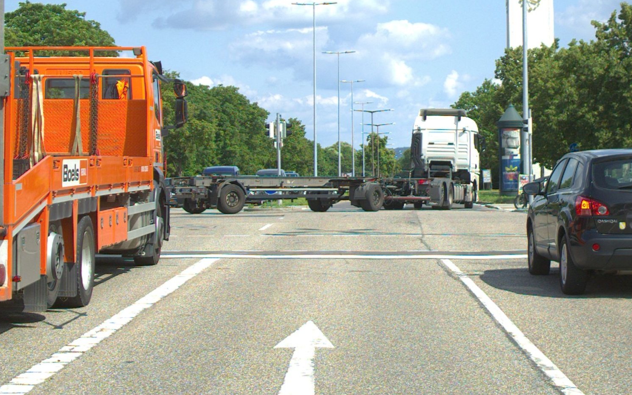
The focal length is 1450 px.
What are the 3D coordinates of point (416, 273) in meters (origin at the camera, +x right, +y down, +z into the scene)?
(1.30, 0.97, 18.84)

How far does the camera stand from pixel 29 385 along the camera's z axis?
9.76 meters

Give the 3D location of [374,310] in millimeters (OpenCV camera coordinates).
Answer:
(575, 1111, 14434)

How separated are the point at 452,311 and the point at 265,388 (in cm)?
502

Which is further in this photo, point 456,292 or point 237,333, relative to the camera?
point 456,292

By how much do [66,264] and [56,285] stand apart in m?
0.50

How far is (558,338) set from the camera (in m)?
12.2

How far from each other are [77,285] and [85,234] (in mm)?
499

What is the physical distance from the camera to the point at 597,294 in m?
15.8

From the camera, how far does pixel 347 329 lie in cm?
1282

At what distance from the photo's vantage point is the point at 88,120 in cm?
1950

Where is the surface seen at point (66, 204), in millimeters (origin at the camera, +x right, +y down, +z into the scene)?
(-2233, 58, 13022)

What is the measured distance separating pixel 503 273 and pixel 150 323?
6.65 m

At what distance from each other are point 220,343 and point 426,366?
2.22 metres

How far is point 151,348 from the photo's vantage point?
11.7 meters

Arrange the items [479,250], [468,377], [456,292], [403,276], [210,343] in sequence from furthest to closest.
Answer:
1. [479,250]
2. [403,276]
3. [456,292]
4. [210,343]
5. [468,377]

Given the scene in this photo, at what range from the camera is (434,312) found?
1418cm

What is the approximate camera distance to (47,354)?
11370 millimetres

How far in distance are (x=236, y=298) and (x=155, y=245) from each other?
11.7 feet

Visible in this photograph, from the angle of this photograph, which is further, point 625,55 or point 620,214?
point 625,55

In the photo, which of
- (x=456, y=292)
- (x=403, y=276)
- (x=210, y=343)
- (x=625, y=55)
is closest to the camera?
(x=210, y=343)

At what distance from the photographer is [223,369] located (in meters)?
10.5

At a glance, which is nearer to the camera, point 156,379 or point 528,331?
point 156,379
